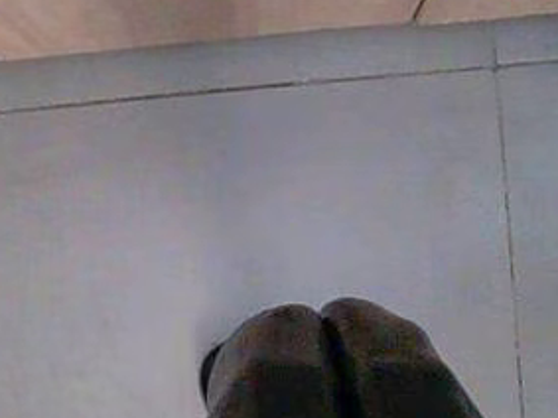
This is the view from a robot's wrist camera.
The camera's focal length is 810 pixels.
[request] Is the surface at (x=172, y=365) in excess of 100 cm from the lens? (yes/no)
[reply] No.
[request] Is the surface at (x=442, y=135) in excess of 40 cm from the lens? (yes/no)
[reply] Yes.
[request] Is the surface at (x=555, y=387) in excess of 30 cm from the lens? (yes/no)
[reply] Yes.
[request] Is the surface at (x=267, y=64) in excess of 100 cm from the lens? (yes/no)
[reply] No.
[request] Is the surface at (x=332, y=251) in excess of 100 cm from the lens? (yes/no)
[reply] No.
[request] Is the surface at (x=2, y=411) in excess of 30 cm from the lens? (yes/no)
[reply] Yes.
